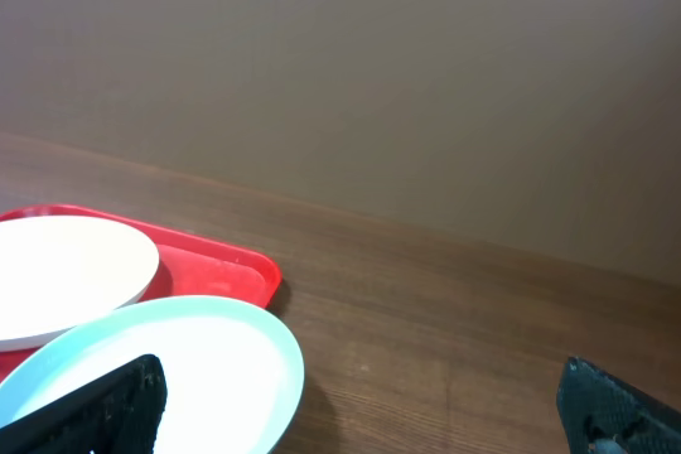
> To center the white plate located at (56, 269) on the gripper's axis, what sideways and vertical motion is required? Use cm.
Left 27.8 centimetres, down 11.7 centimetres
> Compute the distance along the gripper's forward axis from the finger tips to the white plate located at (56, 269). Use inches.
9.6 inches
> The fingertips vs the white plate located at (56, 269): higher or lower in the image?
Lower
